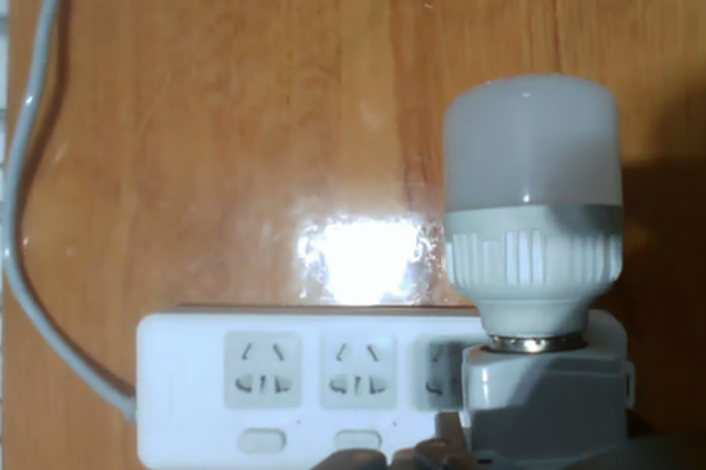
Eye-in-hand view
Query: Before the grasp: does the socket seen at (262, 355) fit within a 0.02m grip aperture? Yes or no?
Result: no
